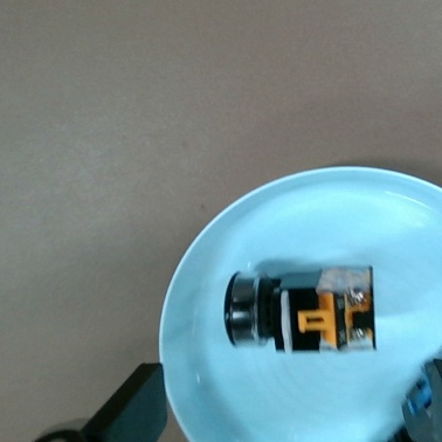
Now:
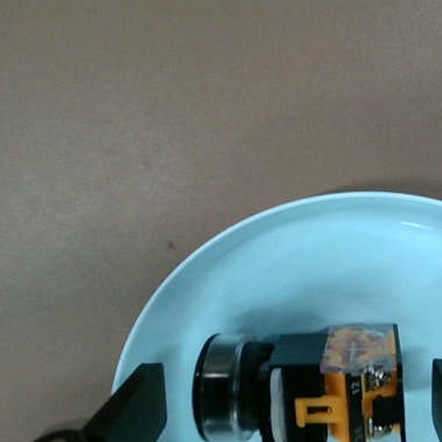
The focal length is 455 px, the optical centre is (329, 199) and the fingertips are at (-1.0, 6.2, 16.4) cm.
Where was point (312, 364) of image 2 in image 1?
[310, 288]
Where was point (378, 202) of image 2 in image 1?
[359, 175]
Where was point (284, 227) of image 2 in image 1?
[289, 193]
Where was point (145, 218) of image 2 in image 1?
[183, 186]
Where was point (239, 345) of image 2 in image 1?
[256, 279]
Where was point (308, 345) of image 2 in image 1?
[307, 277]
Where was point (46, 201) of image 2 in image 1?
[107, 173]
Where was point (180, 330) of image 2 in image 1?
[210, 273]
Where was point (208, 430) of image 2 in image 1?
[236, 337]
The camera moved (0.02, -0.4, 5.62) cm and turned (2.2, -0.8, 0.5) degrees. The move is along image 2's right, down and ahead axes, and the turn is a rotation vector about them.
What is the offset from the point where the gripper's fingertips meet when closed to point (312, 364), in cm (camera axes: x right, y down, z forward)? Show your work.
Same point in image 1: (310, 288)
Lens distortion: small
Corrected for the turn = (310, 288) rotated by (-2.2, 0.8, -0.5) degrees = (317, 306)
Disparity in y = 306 - 364 = -58 px
Pixels from centre = 306 - 199 = 107 px
Depth = (focal length * move down - pixels from centre * move ahead) / disparity = (455 * (-0.4) - 107 * 5.62) / (-58) = (-182 - 601.34) / (-58) = -783.34 / (-58) = 13.5 cm
Right of the camera = (x - centre x) * depth / focal length = (312 - 329) * 13.5 / 455 = -0.5 cm
Down from the camera = (y - centre y) * depth / focal length = (364 - 199) * 13.5 / 455 = 4.9 cm
Offset = (right, down, depth) - fingertips = (-0.5, 4.9, 13.5) - (-1.0, 6.2, 16.4) = (0.5, -1.3, -2.9) cm
Between the fingers? maybe
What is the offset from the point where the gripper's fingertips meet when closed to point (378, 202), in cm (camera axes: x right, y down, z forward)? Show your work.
Same point in image 1: (359, 175)
Lens distortion: small
Corrected for the turn = (359, 175) rotated by (-2.2, 0.8, -0.5) degrees = (365, 192)
Disparity in x = 365 - 378 = -13 px
Pixels from centre = 365 - 329 = 36 px
Depth = (focal length * move right - pixels from centre * move ahead) / disparity = (455 * 0.02 - 36 * 5.62) / (-13) = (9.1 - 202.32) / (-13) = -193.22 / (-13) = 14.9 cm
Right of the camera = (x - centre x) * depth / focal length = (378 - 329) * 14.9 / 455 = 1.6 cm
Down from the camera = (y - centre y) * depth / focal length = (202 - 199) * 14.9 / 455 = 0.1 cm
Offset = (right, down, depth) - fingertips = (1.6, 0.1, 14.9) - (-1.0, 6.2, 16.4) = (2.6, -6.1, -1.5) cm
Between the fingers? no
